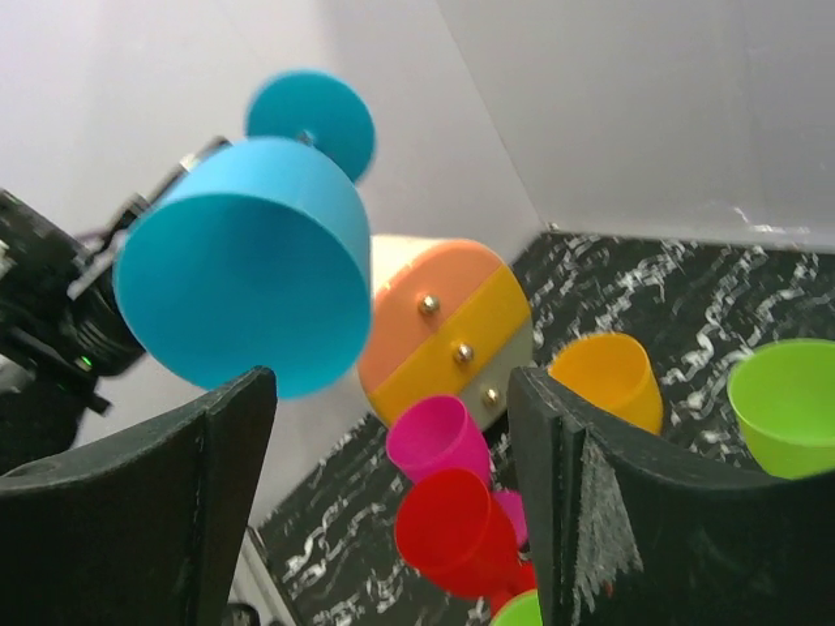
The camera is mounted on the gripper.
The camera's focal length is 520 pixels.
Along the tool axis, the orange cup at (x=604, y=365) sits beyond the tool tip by 0.173m.
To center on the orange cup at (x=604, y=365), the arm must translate right.
